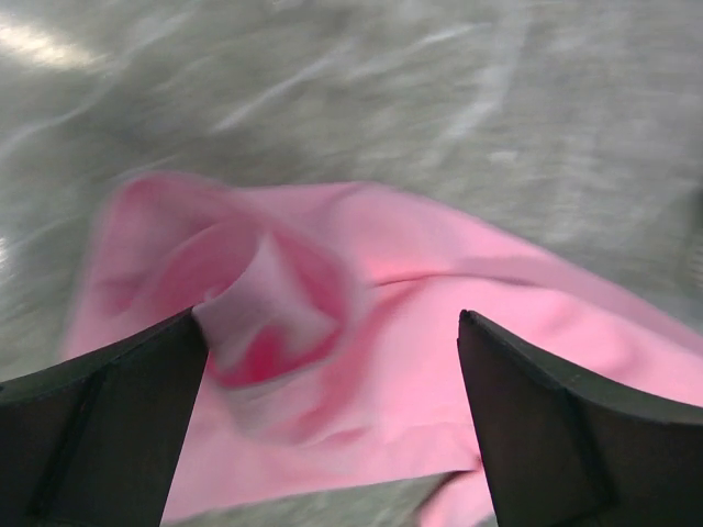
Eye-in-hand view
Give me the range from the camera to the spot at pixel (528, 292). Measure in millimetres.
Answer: 326 millimetres
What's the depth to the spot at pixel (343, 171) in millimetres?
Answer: 239 millimetres
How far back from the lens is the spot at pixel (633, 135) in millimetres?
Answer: 382 millimetres
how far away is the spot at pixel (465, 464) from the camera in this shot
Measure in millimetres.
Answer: 369 millimetres
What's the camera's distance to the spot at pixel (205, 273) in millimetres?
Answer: 201 millimetres
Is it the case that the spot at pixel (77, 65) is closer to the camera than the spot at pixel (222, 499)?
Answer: yes
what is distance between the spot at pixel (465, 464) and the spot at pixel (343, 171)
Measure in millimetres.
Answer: 279 millimetres
